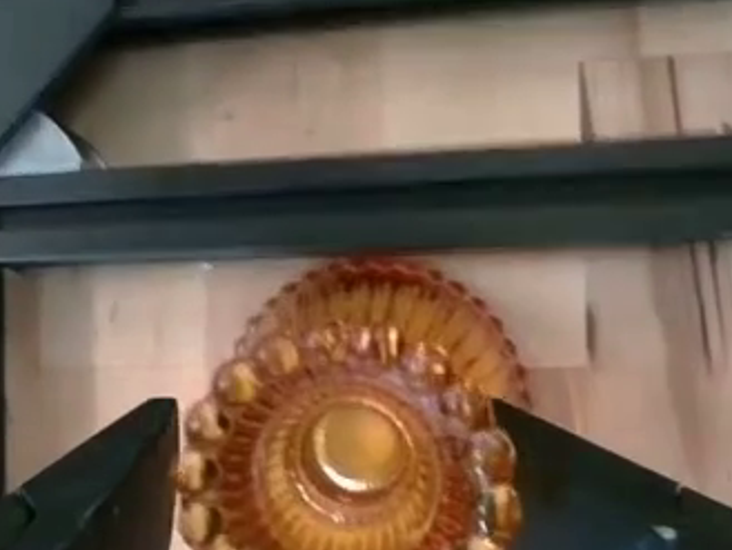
What is the Euclidean distance between the corner amber holder at (348, 455) and point (497, 506)? (in inches) 0.8 inches
what is distance between point (548, 328) and point (486, 473)
(in inches) 3.2 inches
Tell me the distance from the camera to the corner amber holder at (348, 455). (in inches) 3.8 inches
Compare the depth of point (548, 328) and point (497, 506). Which is farther? point (548, 328)
Distance of point (319, 90) from the lens? (in inches) 6.9 inches
What distance is point (221, 346) from the camera at? (in inches) 6.7 inches
